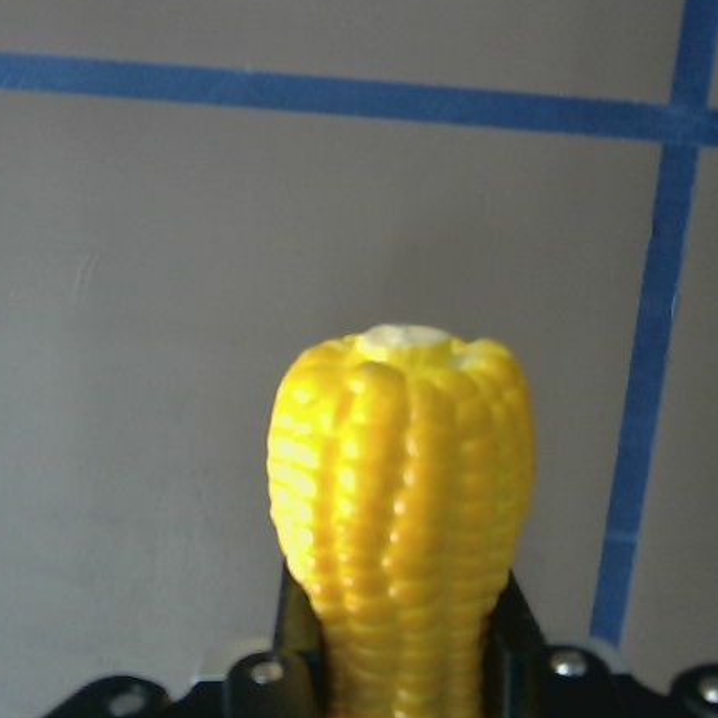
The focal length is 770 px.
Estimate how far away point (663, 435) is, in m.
0.212
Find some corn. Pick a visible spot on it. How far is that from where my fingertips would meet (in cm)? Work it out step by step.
Where the fingertips would meet: at (392, 602), depth ≈ 16.0 cm
Corn: at (403, 463), depth ≈ 11.9 cm
Forward = object depth − fingertip depth = 11.9 − 16.0 = -4.1 cm
Right of the fingertips ≈ -0.1 cm
Down from the fingertips ≈ -3.6 cm
Distance = √(forward² + right² + down²) = √((-4.1)² + (-0.1)² + (-3.6)²) = 5.5 cm
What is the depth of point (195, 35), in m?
0.201
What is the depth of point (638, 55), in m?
0.195
